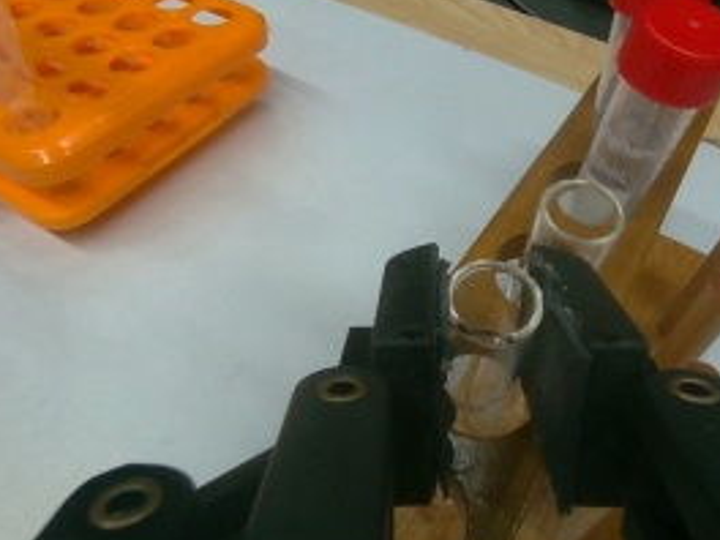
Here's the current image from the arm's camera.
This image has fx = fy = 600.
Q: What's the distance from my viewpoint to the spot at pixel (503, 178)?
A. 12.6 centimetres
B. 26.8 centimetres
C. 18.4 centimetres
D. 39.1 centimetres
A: B
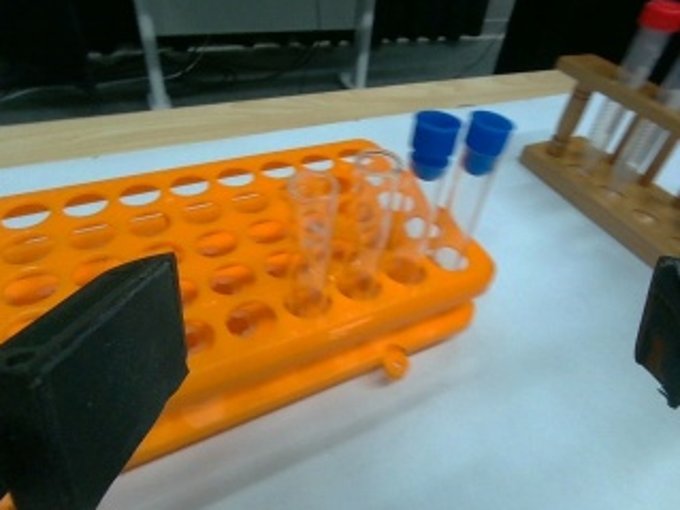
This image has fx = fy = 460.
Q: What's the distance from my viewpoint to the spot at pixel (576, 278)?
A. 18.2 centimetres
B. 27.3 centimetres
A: B
